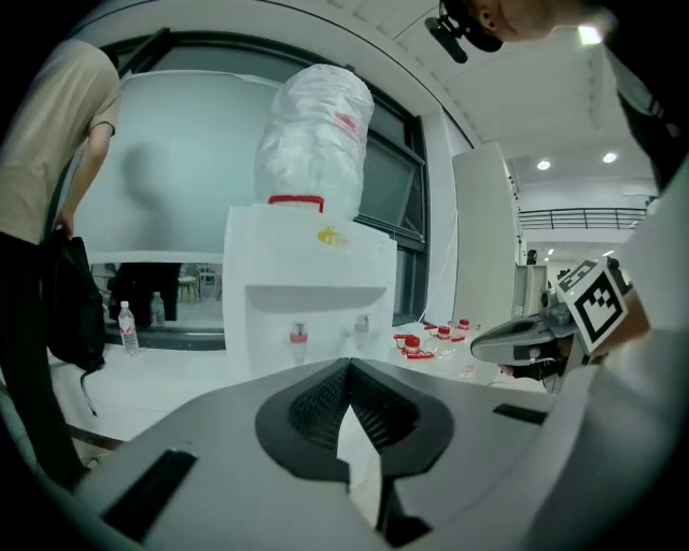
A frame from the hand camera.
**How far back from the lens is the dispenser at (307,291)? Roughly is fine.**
9 inches.

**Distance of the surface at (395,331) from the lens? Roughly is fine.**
43 inches.

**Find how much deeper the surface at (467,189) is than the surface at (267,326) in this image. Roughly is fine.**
31 inches.

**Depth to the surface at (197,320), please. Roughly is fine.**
27 inches.

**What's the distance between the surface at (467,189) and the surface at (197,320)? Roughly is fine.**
80 inches.

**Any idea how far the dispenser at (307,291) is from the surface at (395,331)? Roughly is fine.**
40 inches.

